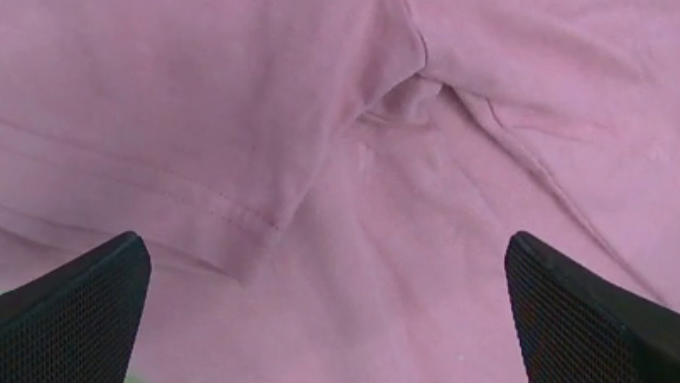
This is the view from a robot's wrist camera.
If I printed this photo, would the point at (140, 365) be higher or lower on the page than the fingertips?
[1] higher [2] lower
[2] lower
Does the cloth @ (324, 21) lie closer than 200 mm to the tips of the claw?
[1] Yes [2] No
[1] Yes
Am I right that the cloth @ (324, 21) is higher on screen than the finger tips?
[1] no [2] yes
[2] yes
